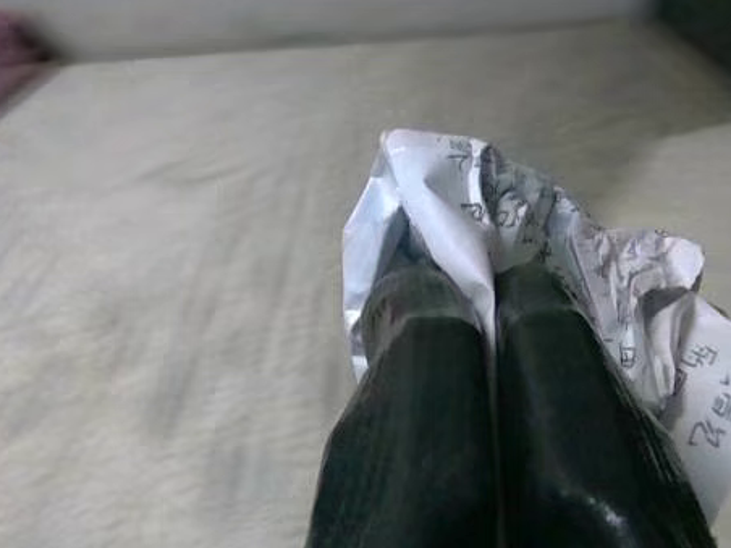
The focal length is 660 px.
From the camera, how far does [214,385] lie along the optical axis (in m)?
0.611

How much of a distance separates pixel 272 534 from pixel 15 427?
0.267 metres

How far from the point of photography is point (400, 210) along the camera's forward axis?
106mm

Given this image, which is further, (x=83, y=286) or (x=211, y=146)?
(x=211, y=146)

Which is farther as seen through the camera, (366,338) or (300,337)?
(300,337)

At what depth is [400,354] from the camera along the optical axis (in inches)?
2.75

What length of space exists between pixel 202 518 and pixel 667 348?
468mm

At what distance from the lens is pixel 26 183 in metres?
0.960

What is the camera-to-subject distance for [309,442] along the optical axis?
0.547m

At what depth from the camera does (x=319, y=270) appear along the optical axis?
2.395ft

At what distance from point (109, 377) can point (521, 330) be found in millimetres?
624

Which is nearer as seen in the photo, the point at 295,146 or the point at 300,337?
the point at 300,337

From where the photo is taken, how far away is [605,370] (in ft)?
0.215

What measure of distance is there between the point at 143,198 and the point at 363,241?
844mm

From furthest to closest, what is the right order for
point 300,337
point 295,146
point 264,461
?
point 295,146, point 300,337, point 264,461

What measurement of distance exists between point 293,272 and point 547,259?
0.631m

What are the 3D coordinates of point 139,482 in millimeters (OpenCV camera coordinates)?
(-175, 163, 536)

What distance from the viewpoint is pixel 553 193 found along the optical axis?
0.117 metres

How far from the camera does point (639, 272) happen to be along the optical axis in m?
0.109

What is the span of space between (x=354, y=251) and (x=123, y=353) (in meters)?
0.602

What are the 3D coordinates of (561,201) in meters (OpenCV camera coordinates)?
(0.036, -0.013, 0.117)

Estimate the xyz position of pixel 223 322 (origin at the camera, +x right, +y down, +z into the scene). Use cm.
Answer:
(-14.1, 4.9, 67.7)

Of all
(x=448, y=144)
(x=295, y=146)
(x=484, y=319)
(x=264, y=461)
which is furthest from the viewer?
(x=295, y=146)
